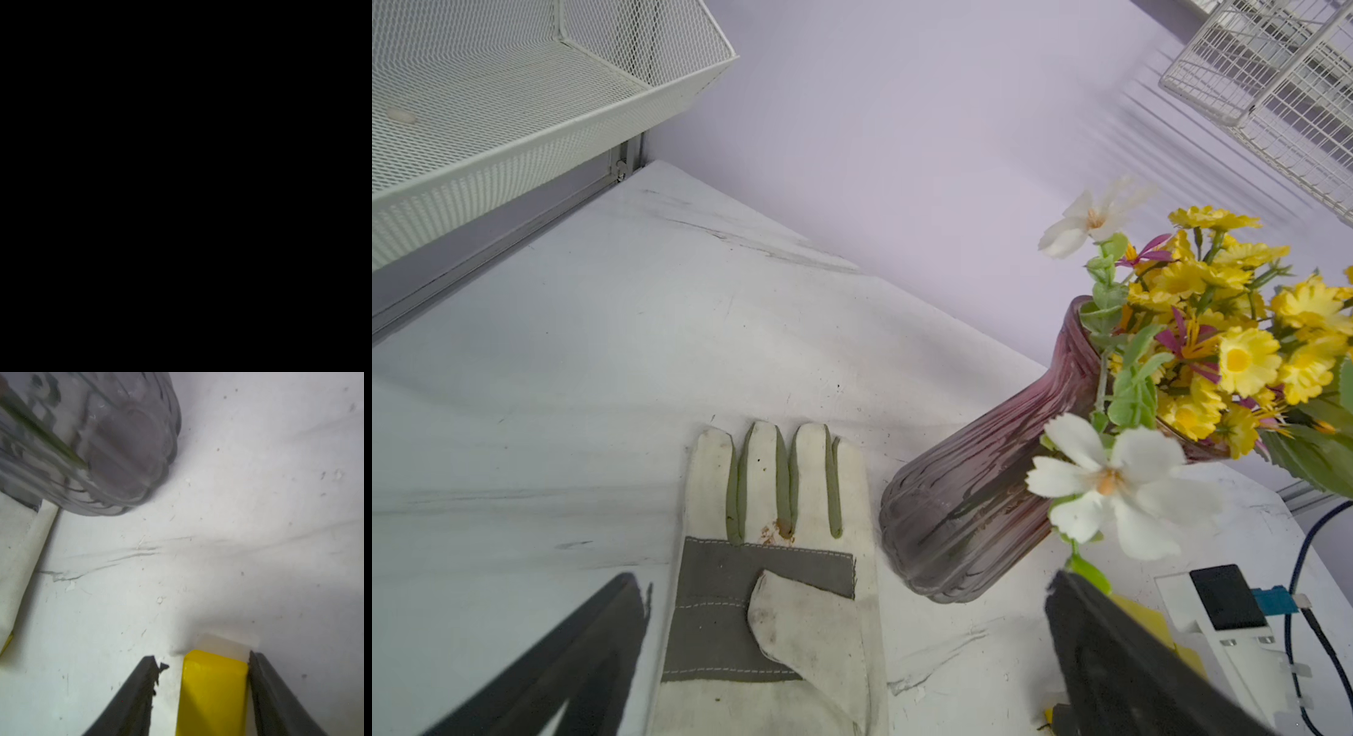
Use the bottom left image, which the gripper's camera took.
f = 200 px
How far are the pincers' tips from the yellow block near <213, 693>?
1.2 centimetres.
